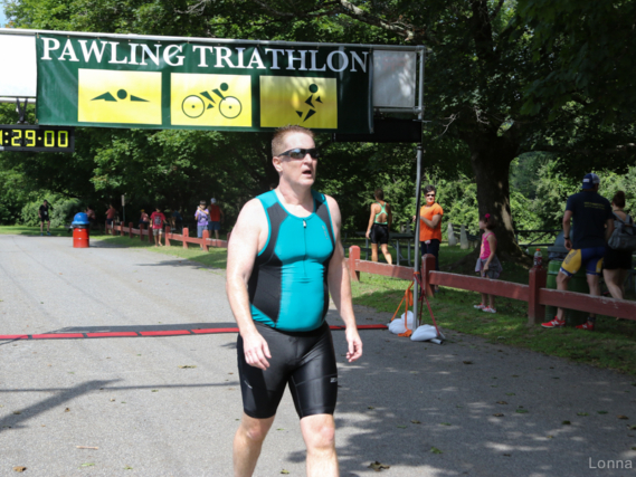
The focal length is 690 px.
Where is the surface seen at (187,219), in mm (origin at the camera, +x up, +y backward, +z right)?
(1402, -50805, -9653)

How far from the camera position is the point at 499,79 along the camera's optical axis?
15.0 meters

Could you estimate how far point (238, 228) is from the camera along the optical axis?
11.2 ft

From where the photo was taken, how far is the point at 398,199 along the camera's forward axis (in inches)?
1779

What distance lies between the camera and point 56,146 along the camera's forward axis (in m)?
7.99

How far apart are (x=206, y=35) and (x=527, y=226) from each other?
31.3m

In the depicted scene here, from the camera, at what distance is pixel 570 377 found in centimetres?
694

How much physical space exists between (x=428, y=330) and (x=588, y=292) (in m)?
2.70

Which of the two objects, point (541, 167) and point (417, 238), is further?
point (541, 167)

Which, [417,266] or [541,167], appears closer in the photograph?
[417,266]

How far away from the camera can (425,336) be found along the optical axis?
348 inches

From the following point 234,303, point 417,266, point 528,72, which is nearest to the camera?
point 234,303

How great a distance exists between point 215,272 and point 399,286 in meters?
6.08

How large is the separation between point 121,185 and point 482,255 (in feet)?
102

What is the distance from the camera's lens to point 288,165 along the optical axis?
3.57 m

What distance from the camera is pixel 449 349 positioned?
8431mm

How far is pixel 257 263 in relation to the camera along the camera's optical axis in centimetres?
344

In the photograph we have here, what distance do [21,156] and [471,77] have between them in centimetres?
3594

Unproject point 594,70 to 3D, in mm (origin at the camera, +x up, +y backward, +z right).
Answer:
(2009, -8253, 3308)

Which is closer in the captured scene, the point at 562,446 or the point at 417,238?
the point at 562,446

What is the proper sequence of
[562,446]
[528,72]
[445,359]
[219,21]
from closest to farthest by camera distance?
[562,446], [445,359], [528,72], [219,21]

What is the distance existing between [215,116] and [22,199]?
5133 centimetres

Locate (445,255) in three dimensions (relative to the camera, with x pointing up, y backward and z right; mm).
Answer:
(-636, -26129, 4835)
